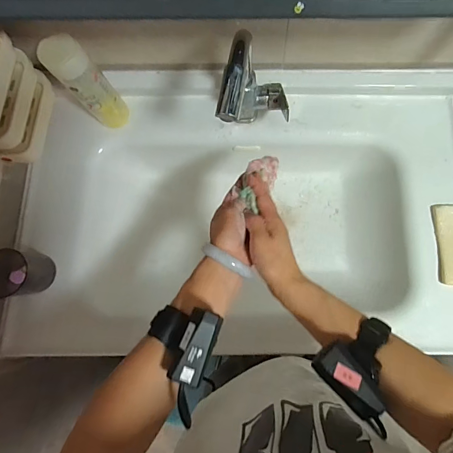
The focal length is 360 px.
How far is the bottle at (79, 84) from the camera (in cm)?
59.7
